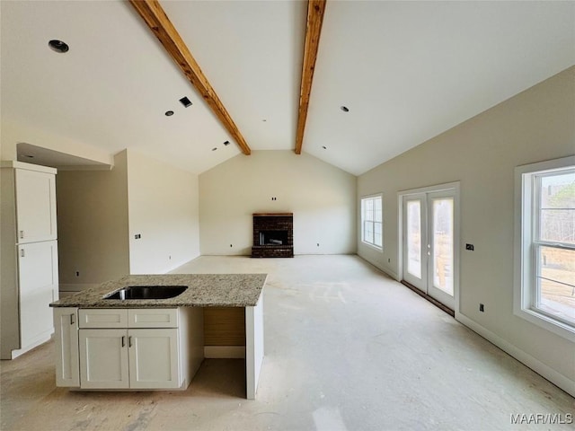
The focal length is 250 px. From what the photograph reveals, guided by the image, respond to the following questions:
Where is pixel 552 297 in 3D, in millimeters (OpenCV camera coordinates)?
(2390, 743, 2213)

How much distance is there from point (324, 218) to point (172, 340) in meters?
6.95

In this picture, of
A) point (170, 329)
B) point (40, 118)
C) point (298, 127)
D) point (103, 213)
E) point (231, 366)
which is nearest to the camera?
point (170, 329)

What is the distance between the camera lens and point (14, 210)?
2.63 meters

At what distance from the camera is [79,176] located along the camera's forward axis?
4637 millimetres

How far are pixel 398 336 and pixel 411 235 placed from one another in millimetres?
2477

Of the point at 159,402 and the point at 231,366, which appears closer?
the point at 159,402

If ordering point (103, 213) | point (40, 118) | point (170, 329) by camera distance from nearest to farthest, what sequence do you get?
point (170, 329) < point (40, 118) < point (103, 213)

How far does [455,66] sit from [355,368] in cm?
312

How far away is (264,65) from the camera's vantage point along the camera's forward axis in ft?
11.4

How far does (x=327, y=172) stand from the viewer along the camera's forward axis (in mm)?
8391

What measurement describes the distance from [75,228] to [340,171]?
7.18 m

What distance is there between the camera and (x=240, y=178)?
27.6 feet

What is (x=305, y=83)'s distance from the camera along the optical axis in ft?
12.0

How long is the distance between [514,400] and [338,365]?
1.36 metres

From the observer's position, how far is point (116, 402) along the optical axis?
1935 mm

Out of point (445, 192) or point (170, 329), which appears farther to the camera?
point (445, 192)

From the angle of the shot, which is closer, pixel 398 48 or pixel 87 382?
pixel 87 382

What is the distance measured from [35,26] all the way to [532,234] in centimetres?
494

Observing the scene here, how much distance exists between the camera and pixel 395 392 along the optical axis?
2.02 m

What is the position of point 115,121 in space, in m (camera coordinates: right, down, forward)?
(-2.69, -1.47, 3.83)

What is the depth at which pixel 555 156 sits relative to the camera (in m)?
2.07

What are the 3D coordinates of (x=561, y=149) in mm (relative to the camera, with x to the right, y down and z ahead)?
(2272, -549, 2035)
